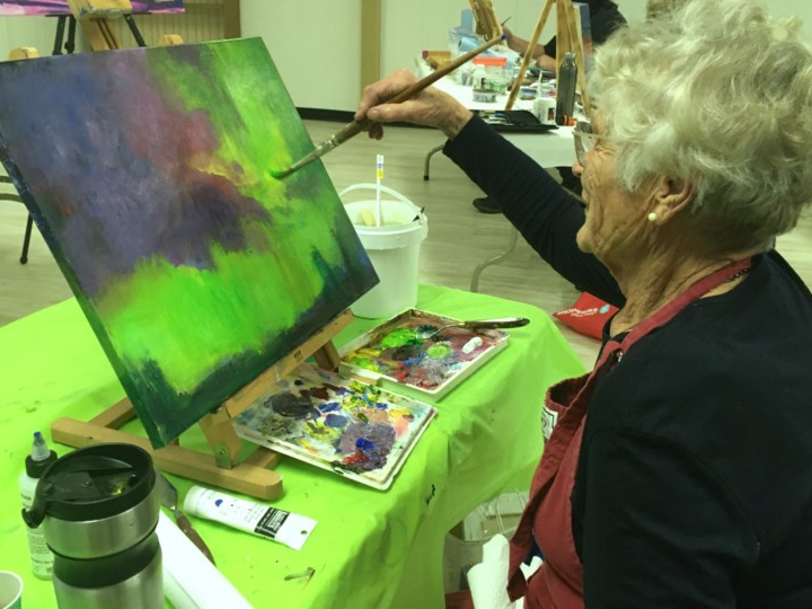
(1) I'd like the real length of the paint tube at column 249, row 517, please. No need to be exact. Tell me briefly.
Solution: Roughly 13 cm.
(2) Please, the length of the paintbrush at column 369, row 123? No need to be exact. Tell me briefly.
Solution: That's around 35 cm.
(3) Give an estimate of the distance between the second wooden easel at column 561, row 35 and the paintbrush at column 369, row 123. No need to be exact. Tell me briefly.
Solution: Roughly 137 cm.
